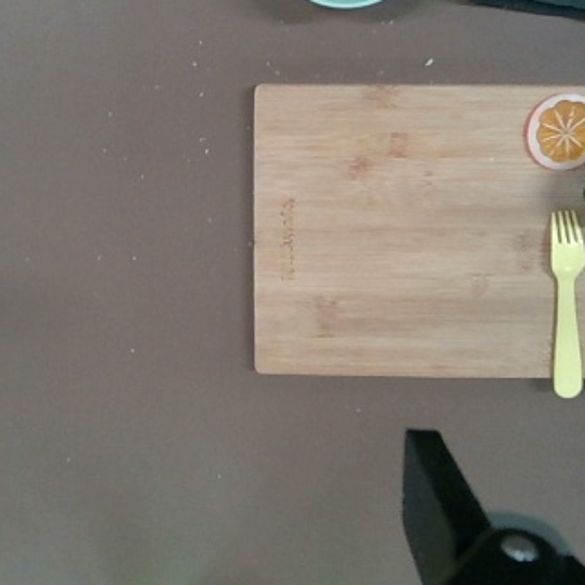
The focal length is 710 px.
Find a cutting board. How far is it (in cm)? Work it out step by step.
Location: (404, 204)
Endpoints: (475, 86), (475, 376)
Apparent span = 376 - 86 = 290 px
Actual span ≈ 23.8 cm
Depth = focal length × actual span / apparent span = 710 × 23.8 / 290 = 58.3 cm
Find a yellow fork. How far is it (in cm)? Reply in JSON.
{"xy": [565, 228], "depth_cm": 53.9}
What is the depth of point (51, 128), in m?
0.562
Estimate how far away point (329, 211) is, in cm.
55.1
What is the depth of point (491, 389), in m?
0.591
